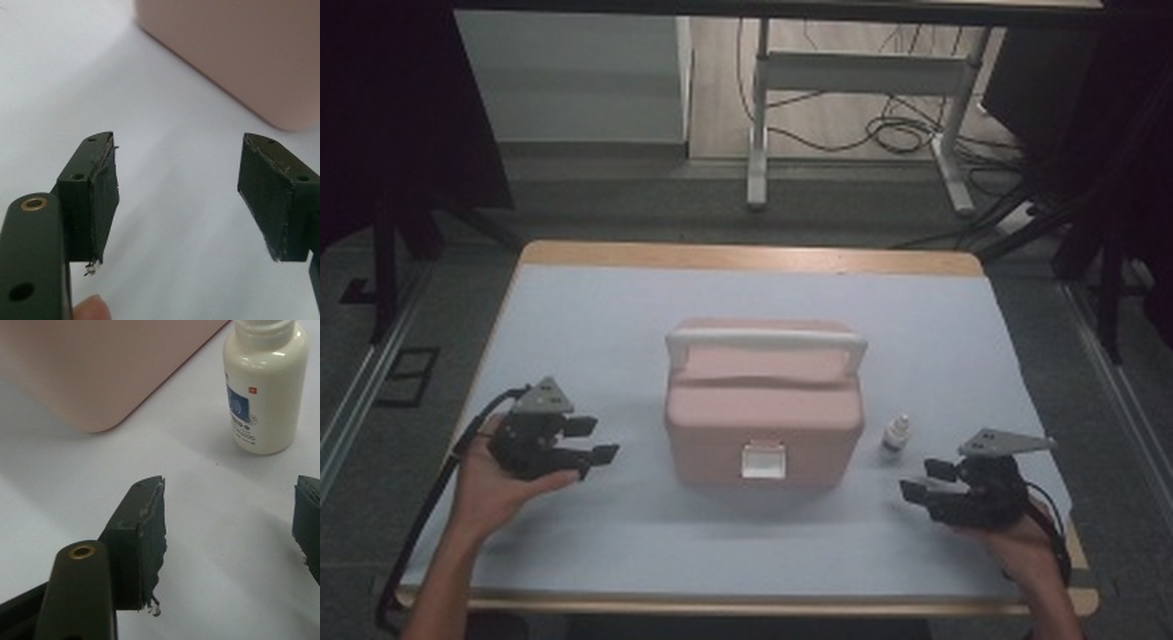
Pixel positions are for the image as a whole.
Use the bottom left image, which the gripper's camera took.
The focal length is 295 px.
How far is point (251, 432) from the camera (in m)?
0.13
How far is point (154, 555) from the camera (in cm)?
8.1
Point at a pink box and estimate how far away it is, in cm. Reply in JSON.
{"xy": [81, 366], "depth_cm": 12.9}
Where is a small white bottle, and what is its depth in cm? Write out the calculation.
Position in the image: (266, 384)
Endpoints: (227, 387), (301, 387)
Apparent size = 301 − 227 = 74 px
Physical size ≈ 2.8 cm
Depth = focal length × physical size ÷ apparent size = 295 × 2.8 ÷ 74 = 11.2 cm
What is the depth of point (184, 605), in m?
0.12
